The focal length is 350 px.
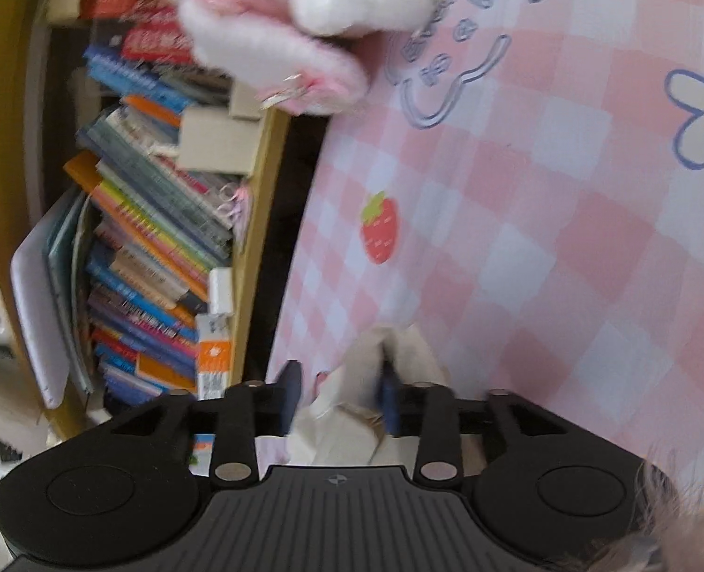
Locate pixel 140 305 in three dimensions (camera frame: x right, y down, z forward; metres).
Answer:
(-0.260, 0.025, 0.376)

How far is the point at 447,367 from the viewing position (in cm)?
14.6

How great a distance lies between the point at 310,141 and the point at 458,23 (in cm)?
18.2

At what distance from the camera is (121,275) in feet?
1.136

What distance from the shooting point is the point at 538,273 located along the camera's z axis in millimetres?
108

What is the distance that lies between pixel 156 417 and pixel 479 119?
15.3 centimetres

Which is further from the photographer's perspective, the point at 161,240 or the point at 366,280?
the point at 161,240

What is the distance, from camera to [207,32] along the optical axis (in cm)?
14.5

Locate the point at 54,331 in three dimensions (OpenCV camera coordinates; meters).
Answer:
(-0.323, 0.051, 0.277)

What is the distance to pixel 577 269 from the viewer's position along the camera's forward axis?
0.308ft

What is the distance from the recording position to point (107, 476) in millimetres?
45

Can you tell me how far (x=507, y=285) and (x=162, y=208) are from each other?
339 millimetres

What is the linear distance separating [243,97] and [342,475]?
0.289 meters

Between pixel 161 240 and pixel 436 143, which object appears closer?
pixel 436 143

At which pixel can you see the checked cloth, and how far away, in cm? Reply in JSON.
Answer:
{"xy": [534, 232], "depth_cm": 10.9}

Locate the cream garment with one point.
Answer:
(393,354)

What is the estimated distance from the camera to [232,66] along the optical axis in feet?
0.586

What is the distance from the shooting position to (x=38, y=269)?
228mm

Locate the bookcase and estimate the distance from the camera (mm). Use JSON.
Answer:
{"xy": [258, 237], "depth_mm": 318}

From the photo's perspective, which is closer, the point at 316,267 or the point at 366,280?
the point at 366,280
